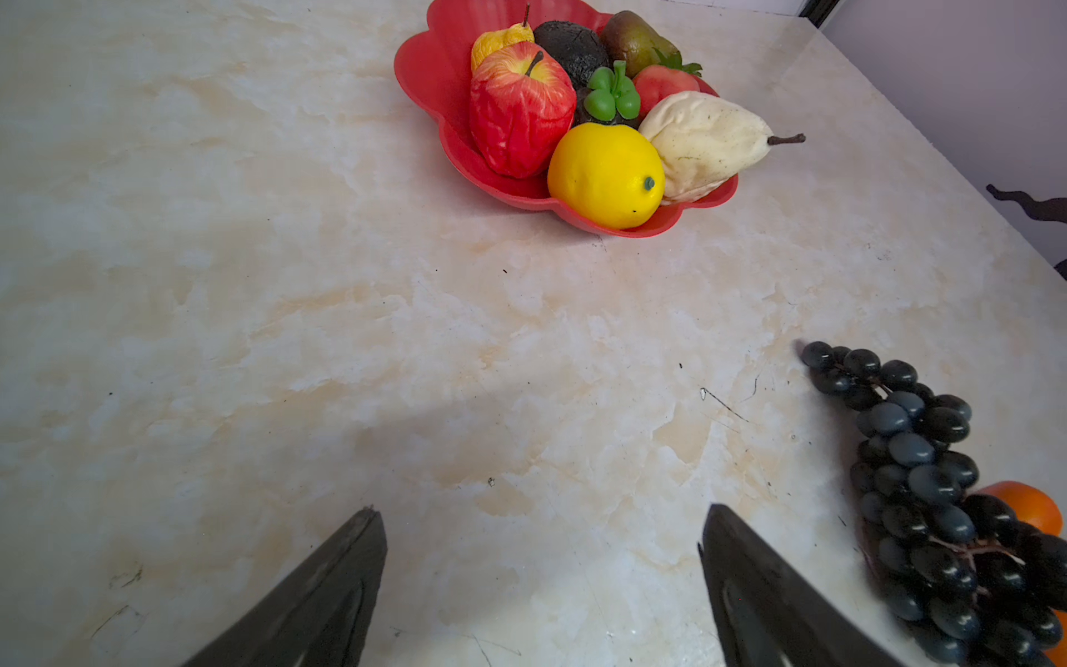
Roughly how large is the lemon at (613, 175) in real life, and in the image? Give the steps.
Real span ≈ 7.0 cm
Edges: (558, 144), (660, 201)
Span in the image = √((660 - 558)² + (201 - 144)²) = 117 px
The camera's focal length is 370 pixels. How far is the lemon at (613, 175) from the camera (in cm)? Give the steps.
Distance = focal length × real span / span in the image = 370 × 7.0 / 117 = 22.1 cm
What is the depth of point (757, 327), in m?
0.277
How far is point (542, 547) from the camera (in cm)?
18.0
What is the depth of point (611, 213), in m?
0.219
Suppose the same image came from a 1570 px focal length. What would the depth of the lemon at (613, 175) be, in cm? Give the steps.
Distance = focal length × real span / span in the image = 1570 × 7.0 / 117 = 93.9 cm
